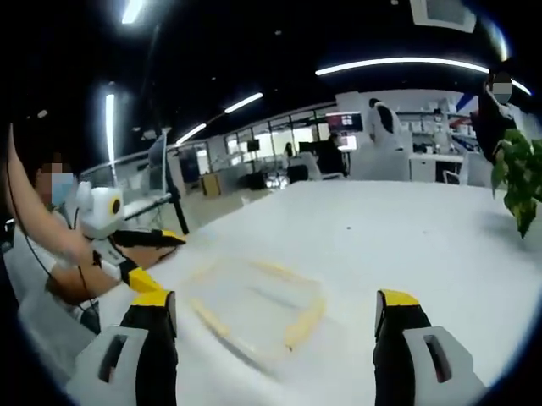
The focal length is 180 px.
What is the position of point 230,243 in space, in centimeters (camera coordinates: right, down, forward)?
(-12.0, 9.5, 48.4)

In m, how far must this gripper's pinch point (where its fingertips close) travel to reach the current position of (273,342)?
0.13

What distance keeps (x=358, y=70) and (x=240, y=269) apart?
16.360 ft

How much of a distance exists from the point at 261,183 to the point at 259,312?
15.084ft

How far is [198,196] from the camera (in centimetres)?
507.5

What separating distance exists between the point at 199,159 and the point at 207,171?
0.59m

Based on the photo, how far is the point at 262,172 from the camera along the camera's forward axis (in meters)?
4.78

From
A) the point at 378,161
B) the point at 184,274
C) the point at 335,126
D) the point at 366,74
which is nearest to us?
the point at 184,274

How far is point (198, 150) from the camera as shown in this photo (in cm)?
526.3

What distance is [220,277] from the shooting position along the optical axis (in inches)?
13.43

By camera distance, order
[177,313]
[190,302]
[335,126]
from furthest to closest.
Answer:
[335,126] → [190,302] → [177,313]

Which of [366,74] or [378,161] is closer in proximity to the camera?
[378,161]

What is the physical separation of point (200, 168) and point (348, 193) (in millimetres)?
5511

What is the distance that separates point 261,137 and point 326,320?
5.62 m

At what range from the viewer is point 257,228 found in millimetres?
555

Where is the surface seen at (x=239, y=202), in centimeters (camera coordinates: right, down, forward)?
(-76.1, -14.5, 389.5)

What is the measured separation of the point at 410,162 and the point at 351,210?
7.957 ft

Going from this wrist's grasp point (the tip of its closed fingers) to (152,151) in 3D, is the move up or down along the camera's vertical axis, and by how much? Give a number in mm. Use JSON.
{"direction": "up", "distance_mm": 335}

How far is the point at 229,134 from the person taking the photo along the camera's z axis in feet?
17.53

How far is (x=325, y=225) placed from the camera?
489 mm

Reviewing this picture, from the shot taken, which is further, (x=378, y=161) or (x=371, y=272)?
(x=378, y=161)

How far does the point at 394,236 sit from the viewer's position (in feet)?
1.15

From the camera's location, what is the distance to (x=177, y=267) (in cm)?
39.2

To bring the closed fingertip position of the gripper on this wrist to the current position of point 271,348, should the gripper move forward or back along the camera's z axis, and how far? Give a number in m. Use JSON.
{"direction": "forward", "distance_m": 0.047}

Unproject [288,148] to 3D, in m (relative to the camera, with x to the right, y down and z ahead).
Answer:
(0.402, -1.696, 4.805)

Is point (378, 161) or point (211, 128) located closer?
point (378, 161)

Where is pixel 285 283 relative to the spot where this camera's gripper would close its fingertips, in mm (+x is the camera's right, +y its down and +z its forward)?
(9, 75, 167)
